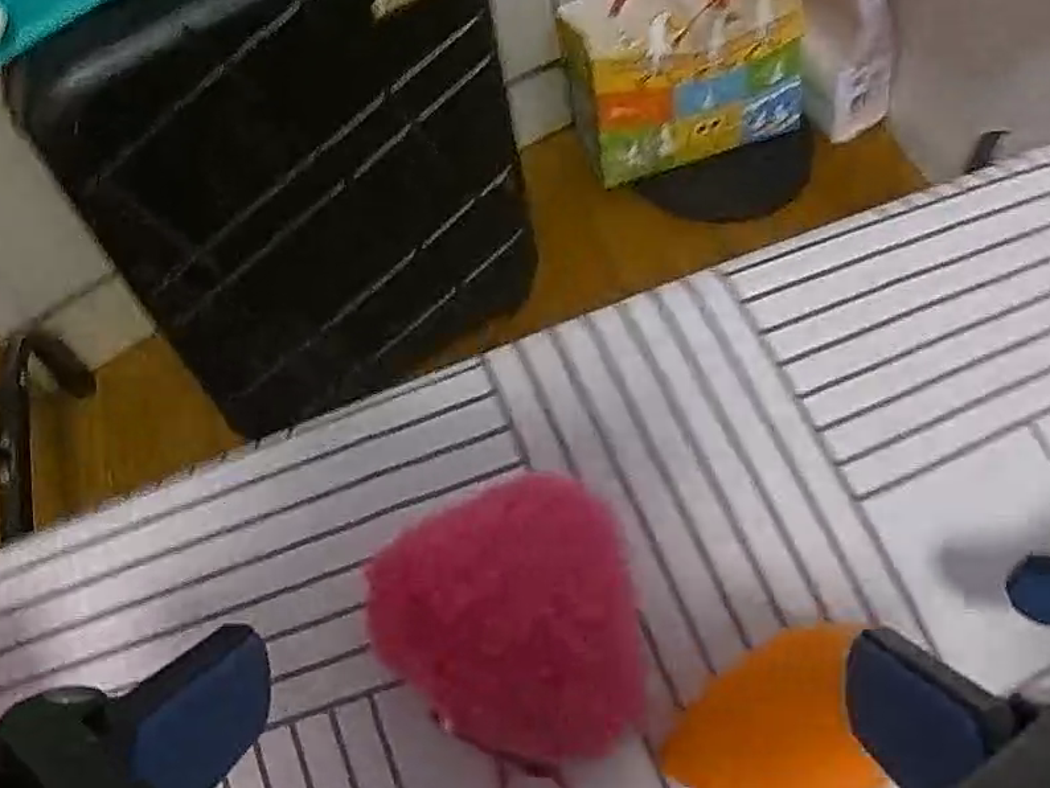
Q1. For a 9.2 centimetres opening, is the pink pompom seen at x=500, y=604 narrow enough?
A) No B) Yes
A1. B)

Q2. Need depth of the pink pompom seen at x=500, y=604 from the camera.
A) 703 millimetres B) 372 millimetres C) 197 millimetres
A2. C)

